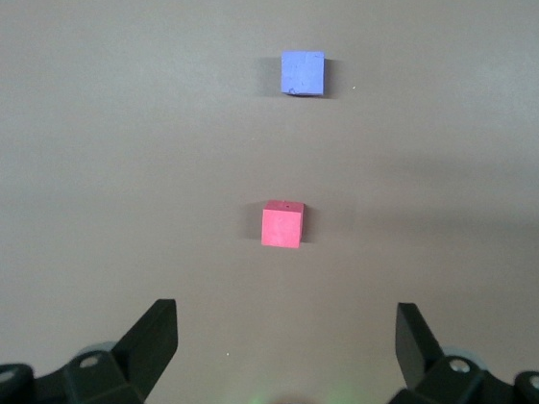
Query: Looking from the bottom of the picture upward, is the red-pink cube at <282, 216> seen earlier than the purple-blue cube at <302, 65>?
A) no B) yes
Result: B)
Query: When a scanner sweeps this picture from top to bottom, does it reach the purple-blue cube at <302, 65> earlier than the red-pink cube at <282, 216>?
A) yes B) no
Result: A)
